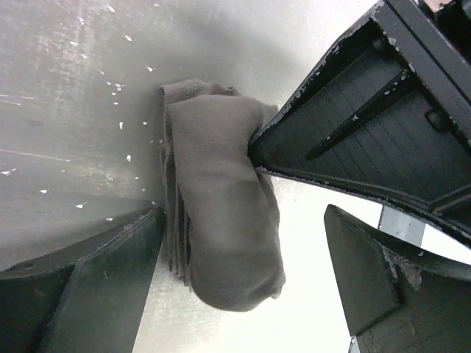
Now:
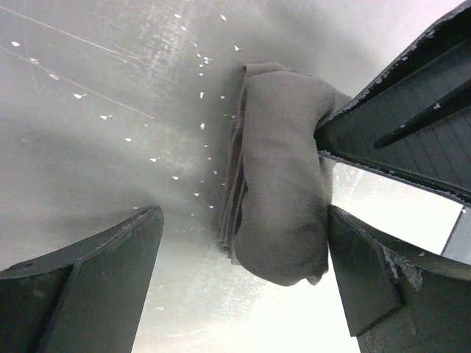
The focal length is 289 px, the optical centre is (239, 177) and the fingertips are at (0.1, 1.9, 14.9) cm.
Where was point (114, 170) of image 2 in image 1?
[34, 229]
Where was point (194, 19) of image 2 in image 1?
[95, 44]
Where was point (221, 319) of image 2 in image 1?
[190, 347]
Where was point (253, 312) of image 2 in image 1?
[221, 331]
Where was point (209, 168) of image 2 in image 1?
[145, 199]
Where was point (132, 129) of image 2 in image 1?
[45, 178]
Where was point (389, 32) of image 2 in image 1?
[300, 31]
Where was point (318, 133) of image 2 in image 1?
[251, 150]
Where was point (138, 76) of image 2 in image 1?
[40, 118]
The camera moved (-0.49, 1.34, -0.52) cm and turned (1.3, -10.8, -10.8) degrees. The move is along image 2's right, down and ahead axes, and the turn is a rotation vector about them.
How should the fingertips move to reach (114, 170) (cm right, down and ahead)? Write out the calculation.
In image 1: (34, 229)
Lens distortion: small
Without the rotation = (34, 229) rotated by (-1.3, 10.8, 10.8) degrees = (101, 199)
Parallax in y = 199 - 170 = 29 px
Pixels from centre = 199 - 177 = 22 px
Depth = (focal length * move down - pixels from centre * move ahead) / parallax = (289 * 1.34 - 22 * (-0.52)) / 29 = (387.26 - (-11.44)) / 29 = 398.7 / 29 = 13.7 cm
Right of the camera = (x - centre x) * depth / focal length = (114 - 239) * 13.7 / 289 = -5.9 cm
Down from the camera = (y - centre y) * depth / focal length = (170 - 177) * 13.7 / 289 = -0.3 cm
From the fingertips = (right, down, depth) - fingertips = (-5.9, -0.3, 13.7) - (0.1, 1.9, 14.9) = (-6.0, -2.2, -1.2) cm
Between the fingers? no
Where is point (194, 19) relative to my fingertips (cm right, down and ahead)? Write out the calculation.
In image 1: (95, 44)
Lens distortion: small
Without the rotation = (95, 44) rotated by (-1.3, 10.8, 10.8) degrees = (183, 42)
Parallax in y = 42 - 19 = 23 px
Pixels from centre = 42 - 177 = -135 px
Depth = (focal length * move down - pixels from centre * move ahead) / parallax = (289 * 1.34 - (-135) * (-0.52)) / 23 = (387.26 - 70.2) / 23 = 317.06 / 23 = 13.8 cm
Right of the camera = (x - centre x) * depth / focal length = (194 - 239) * 13.8 / 289 = -2.1 cm
Down from the camera = (y - centre y) * depth / focal length = (19 - 177) * 13.8 / 289 = -7.5 cm
From the fingertips = (right, down, depth) - fingertips = (-2.1, -7.5, 13.8) - (0.1, 1.9, 14.9) = (-2.2, -9.4, -1.1) cm
Between the fingers? no
